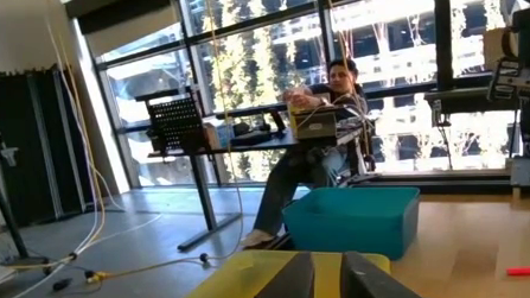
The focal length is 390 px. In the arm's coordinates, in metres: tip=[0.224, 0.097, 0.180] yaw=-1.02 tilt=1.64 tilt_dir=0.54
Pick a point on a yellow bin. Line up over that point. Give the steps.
Yellow bin: at (235, 283)
Where the gripper would land: below the picture
Gap right in the picture ~ -0.103 m
Gap up in the picture ~ 0.317 m
Picture right, in the arm's axes = (cos(yaw), sin(yaw)) = (cos(-1.02), sin(-1.02)) = (0.523, -0.852)
Picture up, in the arm's axes = (-sin(yaw), cos(yaw)) = (0.852, 0.523)
Move = gap right * picture right + gap up * picture up = -0.103 * (0.523, -0.852) + 0.317 * (0.852, 0.523) = (0.216, 0.254) m
Goal = tip + move = (0.224, 0.097) + (0.216, 0.254) = (0.440, 0.351) m
Distance to move = sqrt(0.216**2 + 0.254**2) = 0.333 m
Lined up before the move (within 0.02 m)? 0.333 >= 0.02, so no
